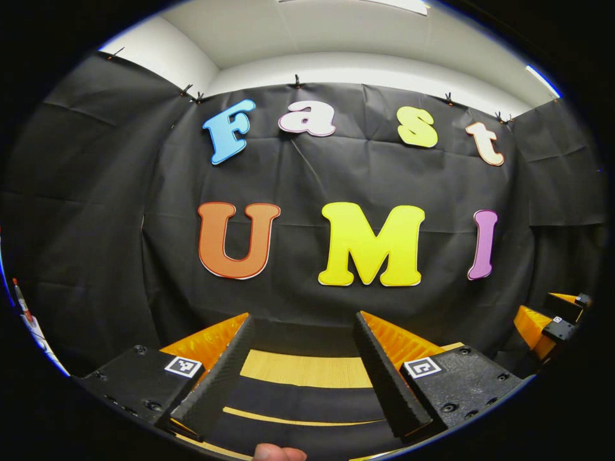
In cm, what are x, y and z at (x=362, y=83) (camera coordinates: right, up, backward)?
(26.2, 81.2, -72.3)

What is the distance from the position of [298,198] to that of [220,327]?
0.59m

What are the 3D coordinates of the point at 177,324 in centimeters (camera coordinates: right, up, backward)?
(-54.9, -44.8, -65.0)

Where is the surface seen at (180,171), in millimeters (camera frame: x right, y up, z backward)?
(-528, 278, -702)

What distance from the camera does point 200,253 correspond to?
2.186 feet

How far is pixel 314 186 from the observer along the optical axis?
2.152ft

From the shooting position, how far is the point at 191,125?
29.59 inches

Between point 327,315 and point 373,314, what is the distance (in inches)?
5.98

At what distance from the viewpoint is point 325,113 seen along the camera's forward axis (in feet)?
2.29

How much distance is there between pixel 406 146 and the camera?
66.0 centimetres

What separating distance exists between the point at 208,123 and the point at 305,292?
2.933ft

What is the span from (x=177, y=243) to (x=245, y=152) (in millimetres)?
469

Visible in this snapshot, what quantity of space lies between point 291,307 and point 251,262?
0.21m

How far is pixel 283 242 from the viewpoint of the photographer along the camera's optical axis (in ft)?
2.14

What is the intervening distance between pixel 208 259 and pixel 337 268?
448 millimetres

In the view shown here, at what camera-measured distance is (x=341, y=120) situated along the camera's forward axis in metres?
0.69

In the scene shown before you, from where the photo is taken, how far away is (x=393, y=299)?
59.0 cm

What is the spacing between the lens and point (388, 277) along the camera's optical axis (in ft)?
1.95
